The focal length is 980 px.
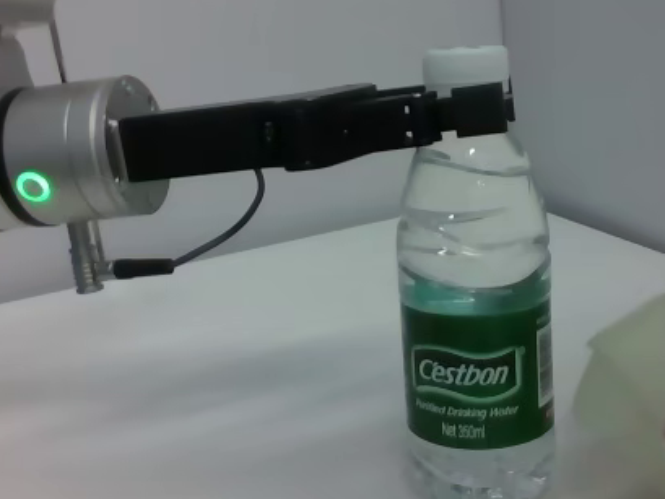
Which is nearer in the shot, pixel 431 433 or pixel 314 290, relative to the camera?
pixel 431 433

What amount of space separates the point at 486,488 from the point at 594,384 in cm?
5.7

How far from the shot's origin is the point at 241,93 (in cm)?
78.5

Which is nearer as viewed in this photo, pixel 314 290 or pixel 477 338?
pixel 477 338

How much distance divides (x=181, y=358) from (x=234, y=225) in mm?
244

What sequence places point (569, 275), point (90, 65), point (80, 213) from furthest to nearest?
point (90, 65)
point (569, 275)
point (80, 213)

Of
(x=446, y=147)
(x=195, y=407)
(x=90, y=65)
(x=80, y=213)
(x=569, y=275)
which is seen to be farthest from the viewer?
(x=90, y=65)

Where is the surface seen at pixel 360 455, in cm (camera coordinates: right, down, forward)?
(1.2, 9.0, 43.3)

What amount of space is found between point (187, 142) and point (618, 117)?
422 millimetres

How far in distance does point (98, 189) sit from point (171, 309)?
268 mm

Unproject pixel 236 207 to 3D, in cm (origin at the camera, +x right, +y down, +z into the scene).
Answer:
(-7.8, -3.5, 81.1)

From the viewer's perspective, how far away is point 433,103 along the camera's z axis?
1.133 ft

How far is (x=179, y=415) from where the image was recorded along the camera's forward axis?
1.621 feet

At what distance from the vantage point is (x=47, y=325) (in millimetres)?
642

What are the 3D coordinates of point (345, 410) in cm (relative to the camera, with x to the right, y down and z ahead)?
(0.6, 7.7, 47.6)

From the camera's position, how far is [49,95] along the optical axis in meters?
0.393

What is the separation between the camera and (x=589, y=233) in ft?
2.308

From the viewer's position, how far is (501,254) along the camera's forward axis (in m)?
0.349

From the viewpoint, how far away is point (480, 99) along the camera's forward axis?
34.3 centimetres

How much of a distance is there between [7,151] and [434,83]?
0.168 metres

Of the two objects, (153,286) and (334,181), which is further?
(334,181)

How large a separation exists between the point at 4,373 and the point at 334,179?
344 mm

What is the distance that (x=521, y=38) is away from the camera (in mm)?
809
